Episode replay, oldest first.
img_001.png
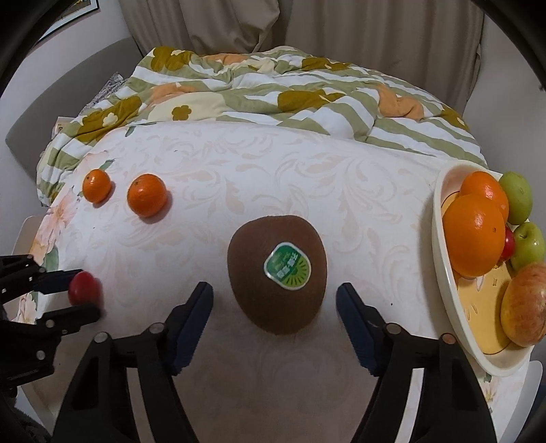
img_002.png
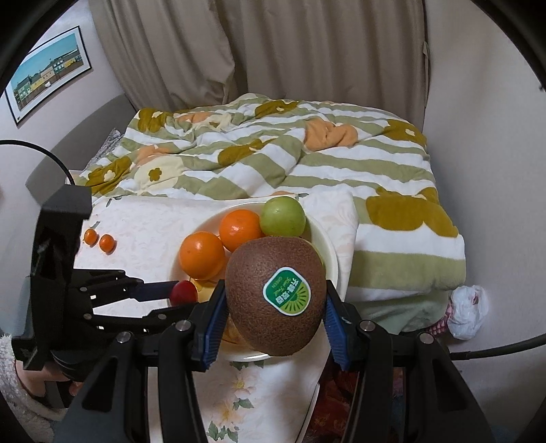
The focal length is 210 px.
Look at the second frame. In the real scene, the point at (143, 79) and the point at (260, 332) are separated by 184.7 cm, point to point.
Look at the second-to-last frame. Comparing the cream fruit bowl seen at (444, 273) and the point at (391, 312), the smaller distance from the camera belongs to the cream fruit bowl seen at (444, 273).
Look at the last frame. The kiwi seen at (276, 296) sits 8.6 cm from the camera.
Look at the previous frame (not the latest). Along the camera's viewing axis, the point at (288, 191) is 16.1 cm out.
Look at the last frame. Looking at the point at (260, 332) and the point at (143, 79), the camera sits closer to the point at (260, 332).
